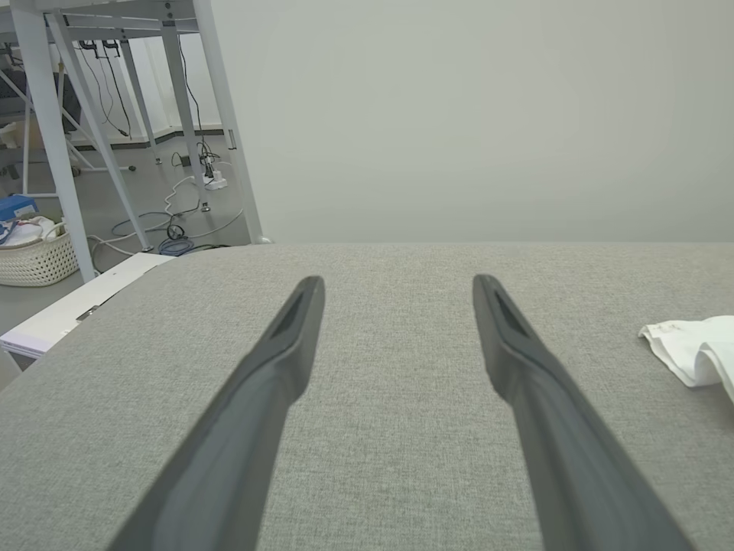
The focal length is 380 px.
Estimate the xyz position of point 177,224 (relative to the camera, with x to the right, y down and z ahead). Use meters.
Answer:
(-0.768, -0.207, 1.526)

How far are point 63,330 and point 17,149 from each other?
2.116 m

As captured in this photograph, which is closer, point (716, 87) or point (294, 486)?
point (294, 486)

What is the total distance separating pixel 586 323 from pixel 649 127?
46.2cm

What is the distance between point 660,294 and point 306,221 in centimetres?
57.9

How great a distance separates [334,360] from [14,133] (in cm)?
274.2

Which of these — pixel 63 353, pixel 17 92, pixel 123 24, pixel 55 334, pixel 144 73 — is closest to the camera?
pixel 63 353

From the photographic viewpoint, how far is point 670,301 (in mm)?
310

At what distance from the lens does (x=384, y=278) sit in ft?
1.239

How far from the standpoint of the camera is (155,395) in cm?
27.7

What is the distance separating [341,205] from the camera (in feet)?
2.315

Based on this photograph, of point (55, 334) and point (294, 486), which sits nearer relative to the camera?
point (294, 486)

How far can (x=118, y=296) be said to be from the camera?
42.8 centimetres

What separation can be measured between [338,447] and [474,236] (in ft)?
1.797

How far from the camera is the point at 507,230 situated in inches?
26.84

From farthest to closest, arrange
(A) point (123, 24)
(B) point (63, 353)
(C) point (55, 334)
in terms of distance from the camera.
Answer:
(A) point (123, 24) → (C) point (55, 334) → (B) point (63, 353)

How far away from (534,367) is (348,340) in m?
0.235

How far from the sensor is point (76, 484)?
0.225 m

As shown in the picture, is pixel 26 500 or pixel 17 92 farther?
pixel 17 92

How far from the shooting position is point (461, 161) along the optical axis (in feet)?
2.052

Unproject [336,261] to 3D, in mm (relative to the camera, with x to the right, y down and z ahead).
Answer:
(-35, -16, 423)

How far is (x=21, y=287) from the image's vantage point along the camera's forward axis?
1188 millimetres

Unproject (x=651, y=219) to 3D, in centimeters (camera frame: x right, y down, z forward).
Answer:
(50.6, -10.0, 63.2)
